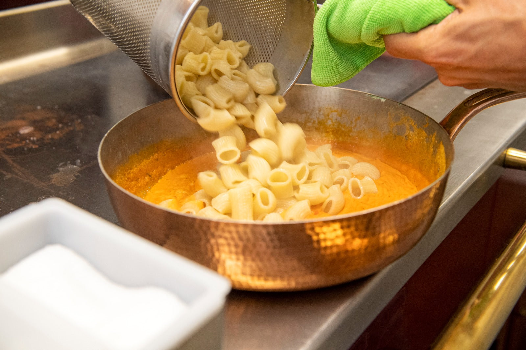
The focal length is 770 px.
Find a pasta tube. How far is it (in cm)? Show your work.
Location: (291, 141)
Opposite edges: (290, 123), (293, 161)
Apparent size = √((293 - 290)² + (161 - 123)²) = 38 px
True size ≈ 3.5 cm
Depth = focal length · true size / apparent size = 770 · 3.5 / 38 = 70.9 cm
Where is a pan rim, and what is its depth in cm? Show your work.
Location: (283, 223)
Opposite edges: (107, 191), (449, 170)
Apparent size = √((449 - 107)² + (191 - 170)²) = 343 px
True size ≈ 23.0 cm
Depth = focal length · true size / apparent size = 770 · 23.0 / 343 = 51.6 cm
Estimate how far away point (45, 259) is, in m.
0.468
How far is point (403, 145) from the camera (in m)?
0.715
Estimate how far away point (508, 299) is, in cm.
63.2
